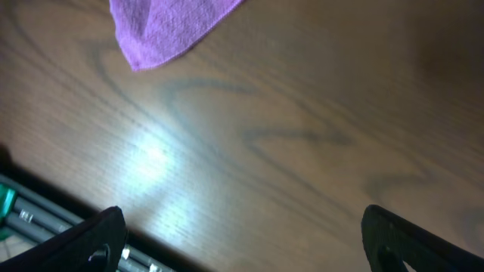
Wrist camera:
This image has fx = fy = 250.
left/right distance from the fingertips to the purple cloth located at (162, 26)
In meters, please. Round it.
0.08 meters left
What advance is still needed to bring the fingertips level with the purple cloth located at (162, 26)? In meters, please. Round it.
0.19 meters
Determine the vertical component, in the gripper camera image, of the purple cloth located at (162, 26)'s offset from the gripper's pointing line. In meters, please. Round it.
0.07 meters up
